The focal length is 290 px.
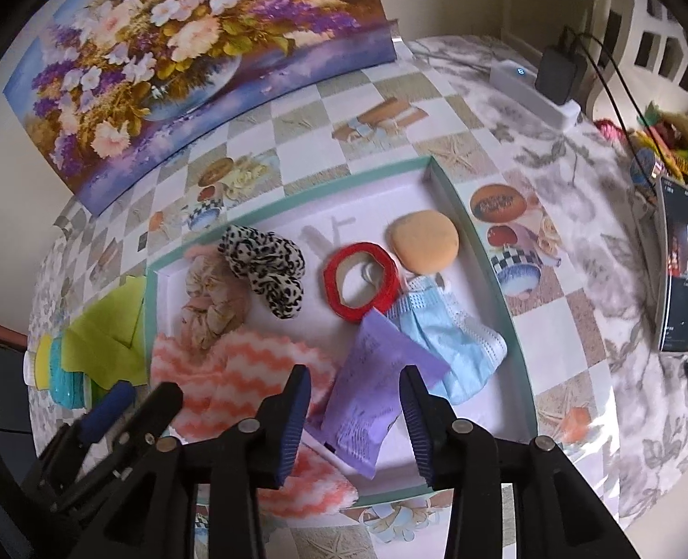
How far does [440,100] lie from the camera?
0.864ft

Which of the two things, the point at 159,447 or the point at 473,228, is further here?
the point at 473,228

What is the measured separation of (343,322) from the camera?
207mm

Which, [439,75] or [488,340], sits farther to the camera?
[439,75]

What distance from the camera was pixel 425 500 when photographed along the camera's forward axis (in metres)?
0.151

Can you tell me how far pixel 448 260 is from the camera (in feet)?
0.630

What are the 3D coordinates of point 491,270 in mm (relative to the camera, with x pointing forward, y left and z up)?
(168, -96, 7)

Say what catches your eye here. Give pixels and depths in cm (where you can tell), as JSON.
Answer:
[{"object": "red tape roll", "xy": [361, 282], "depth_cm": 21.3}, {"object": "leopard scrunchie", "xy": [266, 268], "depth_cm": 18.3}, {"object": "blue face mask", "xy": [453, 342], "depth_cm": 16.2}, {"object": "phone", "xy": [680, 268]}, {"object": "purple packet", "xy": [370, 388], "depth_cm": 14.8}, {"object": "teal-rimmed white tray", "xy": [477, 259], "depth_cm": 18.5}]

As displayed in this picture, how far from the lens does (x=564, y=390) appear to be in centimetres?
15.1

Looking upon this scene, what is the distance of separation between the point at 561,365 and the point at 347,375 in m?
0.160

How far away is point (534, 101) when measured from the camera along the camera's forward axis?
22.2 centimetres

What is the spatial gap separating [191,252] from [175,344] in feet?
0.273

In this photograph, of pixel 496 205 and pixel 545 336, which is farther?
pixel 496 205

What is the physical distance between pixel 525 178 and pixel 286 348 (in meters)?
0.247

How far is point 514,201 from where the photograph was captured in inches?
8.17

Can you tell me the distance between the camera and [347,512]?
16.0 cm

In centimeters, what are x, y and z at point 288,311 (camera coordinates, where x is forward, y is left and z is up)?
(18.7, 3.7, -2.1)

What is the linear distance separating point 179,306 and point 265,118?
0.830 ft
